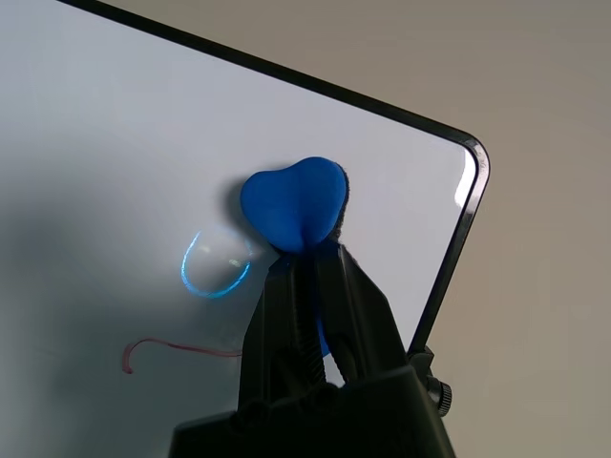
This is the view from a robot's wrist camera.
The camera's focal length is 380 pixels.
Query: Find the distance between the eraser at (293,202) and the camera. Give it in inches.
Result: Approx. 5.2 inches
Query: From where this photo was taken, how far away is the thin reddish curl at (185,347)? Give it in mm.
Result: Approx. 175 millimeters
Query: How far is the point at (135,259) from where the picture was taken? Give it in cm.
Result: Approx. 17.1 centimeters
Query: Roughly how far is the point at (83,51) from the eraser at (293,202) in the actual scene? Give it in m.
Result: Approx. 0.123 meters
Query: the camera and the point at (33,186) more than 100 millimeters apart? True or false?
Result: True
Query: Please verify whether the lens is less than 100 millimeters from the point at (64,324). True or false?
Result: False
